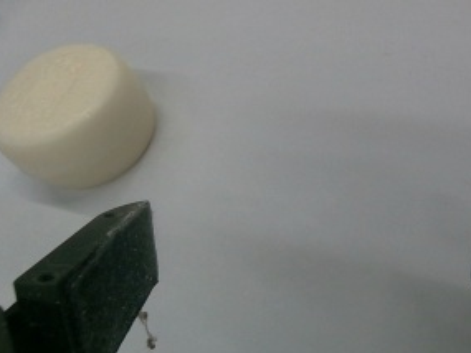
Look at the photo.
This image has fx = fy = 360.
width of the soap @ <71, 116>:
6.2 centimeters.
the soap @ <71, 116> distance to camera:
14.4 centimeters.
